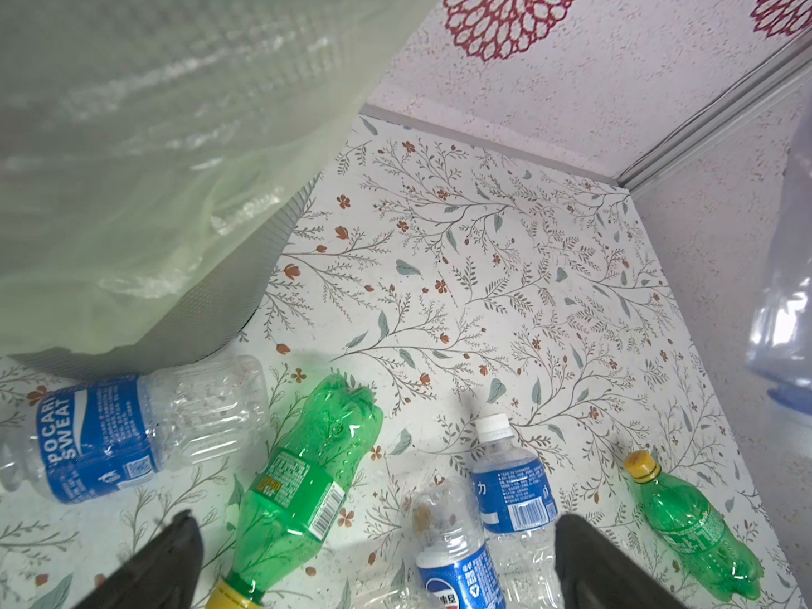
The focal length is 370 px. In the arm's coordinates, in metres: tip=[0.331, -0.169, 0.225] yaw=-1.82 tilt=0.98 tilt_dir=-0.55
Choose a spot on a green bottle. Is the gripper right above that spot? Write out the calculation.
Green bottle: pixel (293, 498)
Spot straight below the gripper: (283, 523)
Offset right in the picture ≈ 0.004 m
Offset up in the picture ≈ 0.012 m
Picture right, in the arm's axes = (cos(yaw), sin(yaw)) = (cos(-1.82), sin(-1.82)) = (-0.247, -0.969)
Picture up, in the arm's axes = (-sin(yaw), cos(yaw)) = (0.969, -0.247)
Move = offset right × picture right + offset up × picture up = 0.004 × (-0.247, -0.969) + 0.012 × (0.969, -0.247) = (0.011, -0.007) m
Target = tip + move = (0.331, -0.169) + (0.011, -0.007) = (0.342, -0.176) m
Length of the move = √(0.011² + (-0.007)²) = 0.013 m
Lined up (within 0.02 m)? 0.013 < 0.02, so yes
